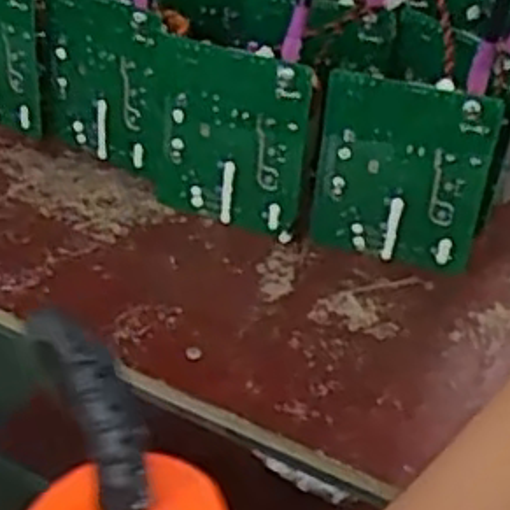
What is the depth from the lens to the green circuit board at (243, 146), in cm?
77.4
